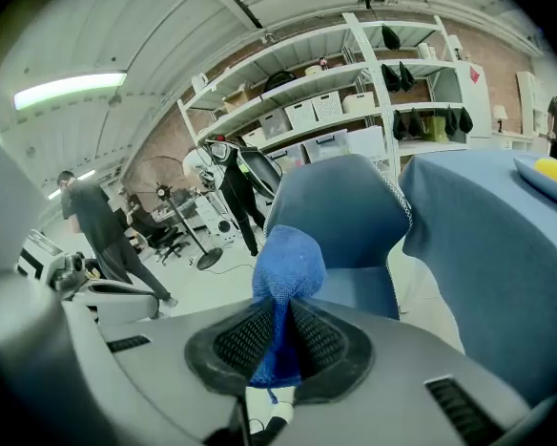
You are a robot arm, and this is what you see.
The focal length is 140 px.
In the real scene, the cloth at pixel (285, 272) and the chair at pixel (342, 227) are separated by 0.370 metres, point to point.
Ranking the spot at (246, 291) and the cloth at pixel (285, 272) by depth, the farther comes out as the spot at (246, 291).
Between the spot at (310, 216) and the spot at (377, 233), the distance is 0.215 metres.
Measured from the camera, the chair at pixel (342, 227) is 0.427 metres away.
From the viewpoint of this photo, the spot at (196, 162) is 0.911 metres away.
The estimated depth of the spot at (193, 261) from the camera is 1.980 metres.
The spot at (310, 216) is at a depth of 0.459 metres.
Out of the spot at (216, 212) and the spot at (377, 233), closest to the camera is the spot at (377, 233).
